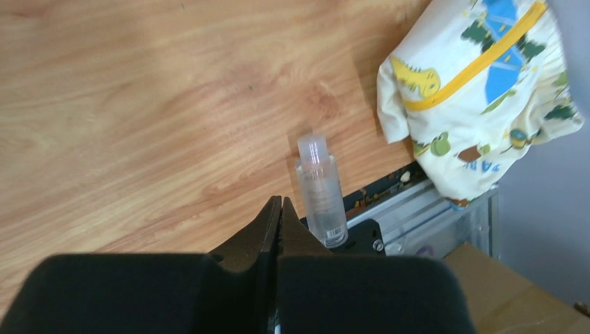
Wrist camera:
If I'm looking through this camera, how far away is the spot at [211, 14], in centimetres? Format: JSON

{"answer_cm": 24.0}

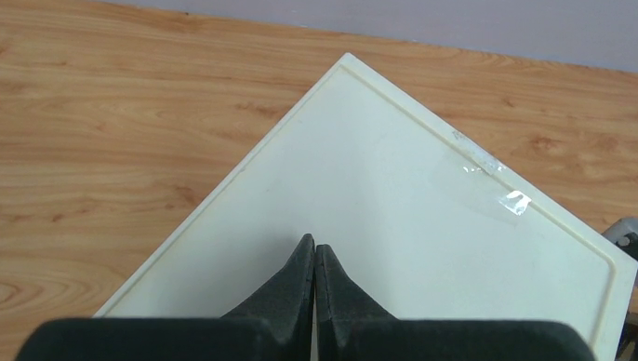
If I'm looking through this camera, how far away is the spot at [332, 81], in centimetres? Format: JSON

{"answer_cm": 18.4}

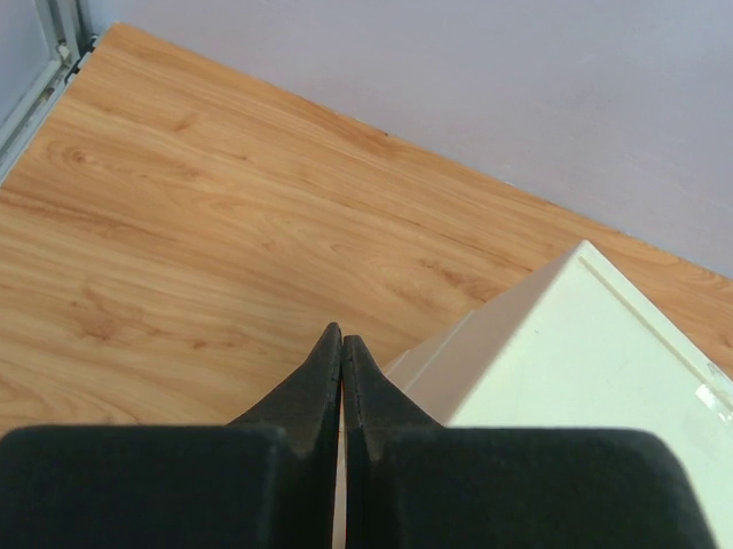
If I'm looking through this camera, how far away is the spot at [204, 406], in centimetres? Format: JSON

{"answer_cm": 34.3}

